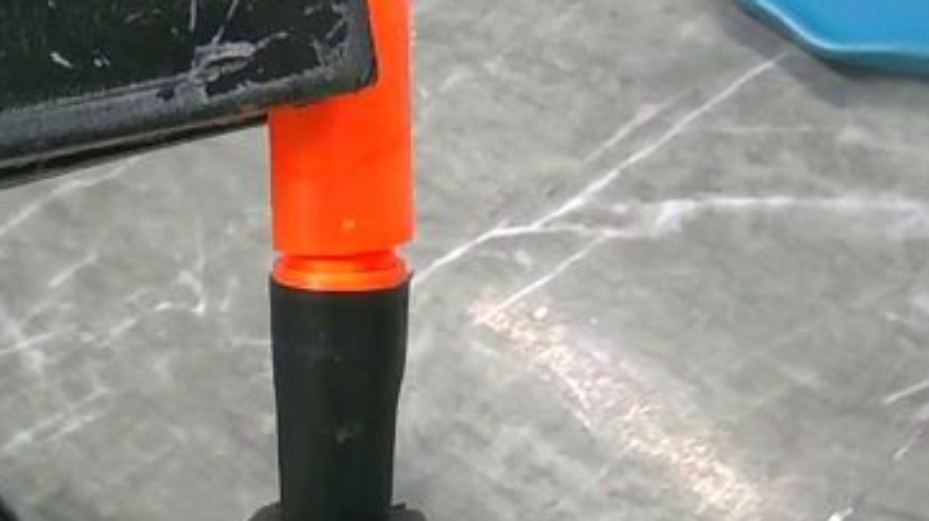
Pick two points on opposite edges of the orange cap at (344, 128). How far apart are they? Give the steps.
Actual span ≈ 1.6 cm
Endpoints: (269, 128), (412, 128)
Apparent span = 412 - 269 = 143 px
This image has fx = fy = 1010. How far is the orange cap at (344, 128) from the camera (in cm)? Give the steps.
Distance from the camera = focal length · actual span / apparent span = 1010 · 1.6 / 143 = 11.3 cm
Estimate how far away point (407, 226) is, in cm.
11.3
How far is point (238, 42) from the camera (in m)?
0.097
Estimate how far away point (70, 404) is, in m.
0.437
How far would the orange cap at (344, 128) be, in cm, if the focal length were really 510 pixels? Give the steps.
Distance from the camera = focal length · actual span / apparent span = 510 · 1.6 / 143 = 5.7 cm
